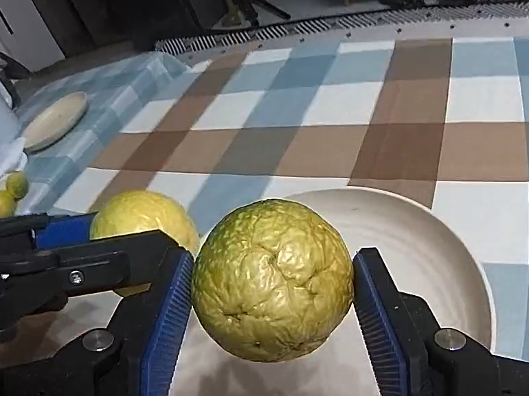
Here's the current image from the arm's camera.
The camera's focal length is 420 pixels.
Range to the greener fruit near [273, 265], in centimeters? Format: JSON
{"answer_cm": 10.7}
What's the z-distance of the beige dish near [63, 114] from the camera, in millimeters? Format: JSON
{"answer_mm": 883}
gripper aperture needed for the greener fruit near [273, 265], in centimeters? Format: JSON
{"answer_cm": 4.4}
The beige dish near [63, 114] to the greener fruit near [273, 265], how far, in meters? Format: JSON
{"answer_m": 0.920}
